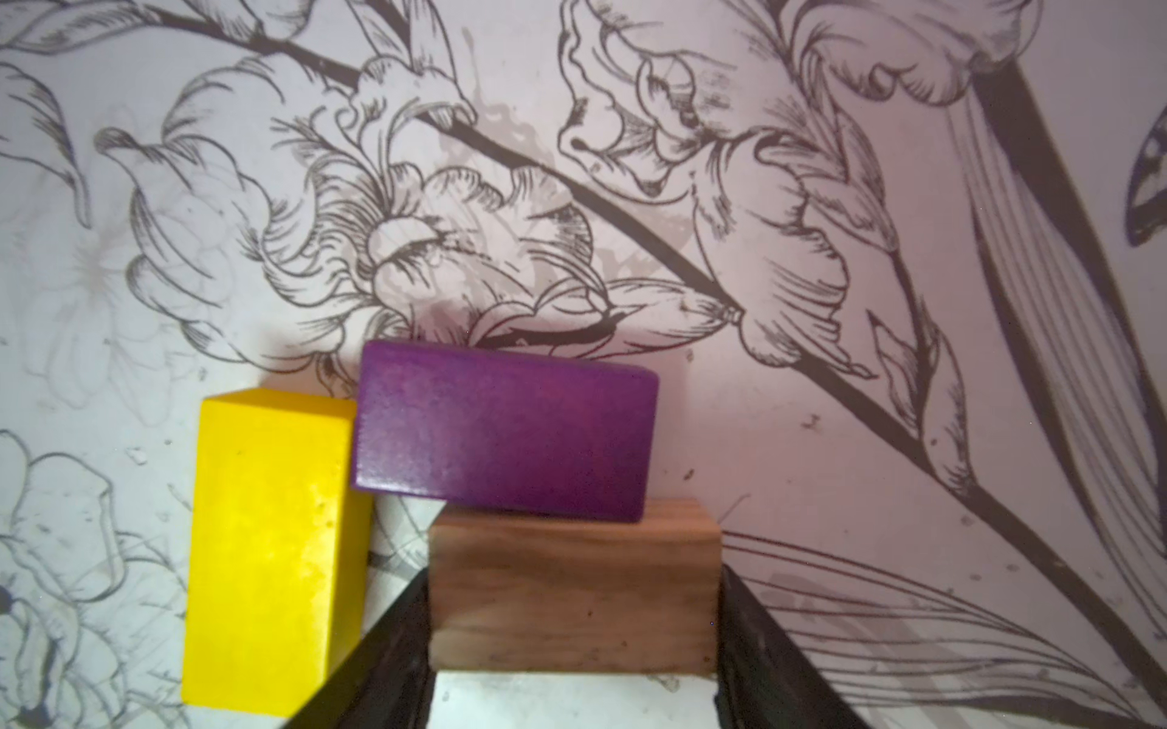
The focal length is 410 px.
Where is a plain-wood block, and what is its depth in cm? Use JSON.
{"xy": [549, 593], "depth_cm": 8.3}
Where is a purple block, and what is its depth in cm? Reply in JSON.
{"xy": [480, 429], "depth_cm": 8.2}
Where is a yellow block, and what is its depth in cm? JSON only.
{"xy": [281, 517], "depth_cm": 8.3}
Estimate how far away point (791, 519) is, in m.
0.098
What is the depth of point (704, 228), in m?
0.094
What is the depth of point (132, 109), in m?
0.092
